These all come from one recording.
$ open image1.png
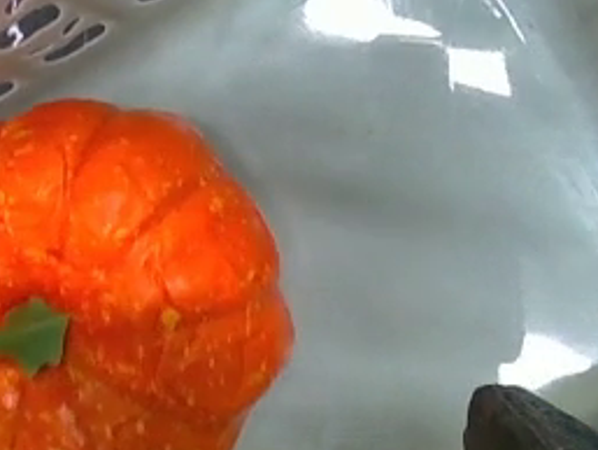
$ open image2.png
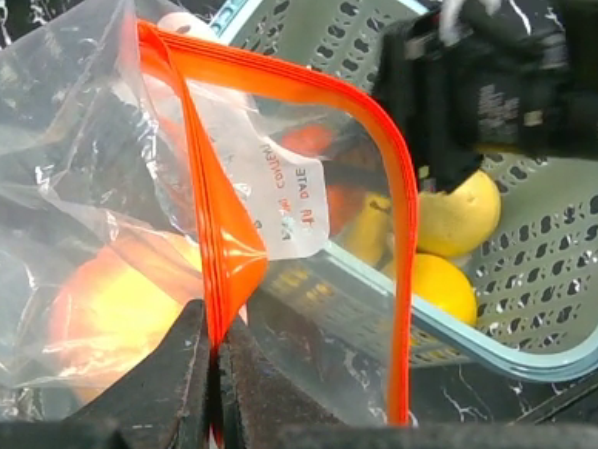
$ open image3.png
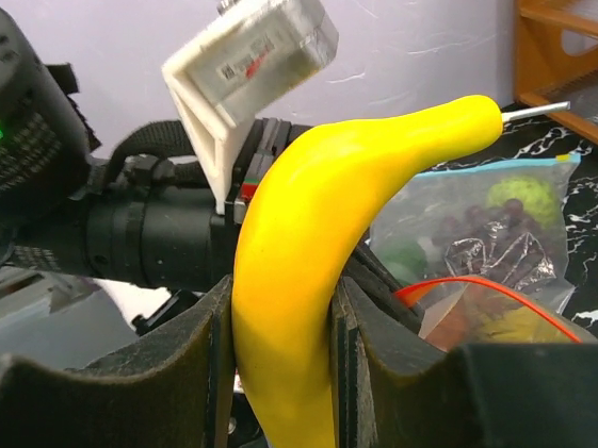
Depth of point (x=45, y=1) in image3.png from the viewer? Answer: 49 cm.
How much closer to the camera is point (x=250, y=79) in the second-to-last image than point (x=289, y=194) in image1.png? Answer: 4 cm.
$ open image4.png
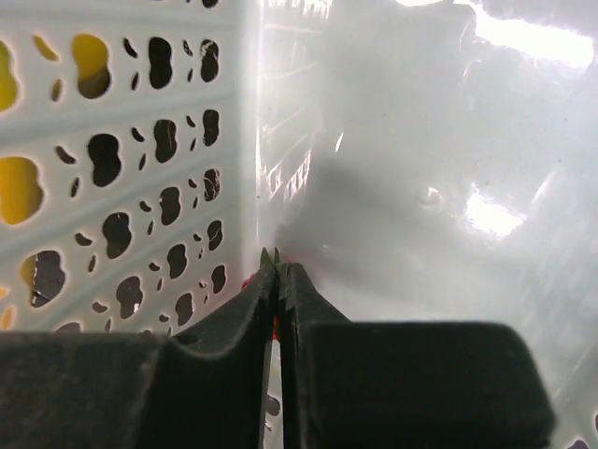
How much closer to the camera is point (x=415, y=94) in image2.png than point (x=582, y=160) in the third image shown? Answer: 23 cm.
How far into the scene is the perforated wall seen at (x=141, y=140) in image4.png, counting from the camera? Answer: 10 cm.
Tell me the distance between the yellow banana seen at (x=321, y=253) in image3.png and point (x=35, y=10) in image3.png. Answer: 56 cm.
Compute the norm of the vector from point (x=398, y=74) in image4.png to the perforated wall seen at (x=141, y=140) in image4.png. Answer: 8 cm.
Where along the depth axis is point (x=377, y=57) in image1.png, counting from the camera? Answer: 19 cm.
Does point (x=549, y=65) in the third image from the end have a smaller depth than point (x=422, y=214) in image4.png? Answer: No.
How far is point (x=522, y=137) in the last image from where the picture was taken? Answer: 12 cm.
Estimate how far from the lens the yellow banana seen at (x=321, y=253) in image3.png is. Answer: 11 cm.
